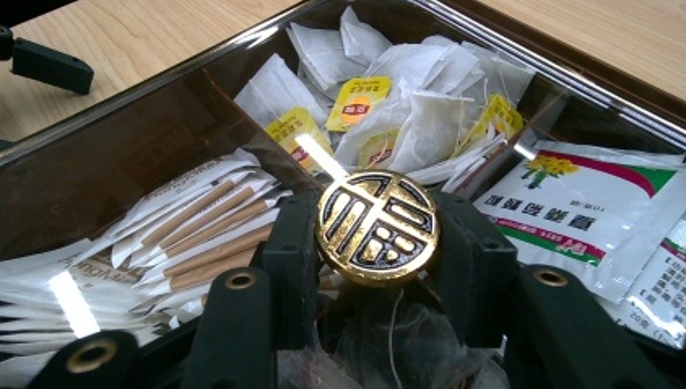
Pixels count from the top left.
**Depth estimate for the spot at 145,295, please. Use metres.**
0.123 m or so.

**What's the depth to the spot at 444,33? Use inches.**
Close to 7.6 in.

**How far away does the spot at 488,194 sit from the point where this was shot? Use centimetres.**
16.1 cm.

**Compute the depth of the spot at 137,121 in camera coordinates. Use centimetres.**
15.9 cm, roughly.

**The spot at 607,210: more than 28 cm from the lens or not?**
no

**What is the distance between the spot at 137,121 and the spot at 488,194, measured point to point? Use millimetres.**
It comes to 163 mm.

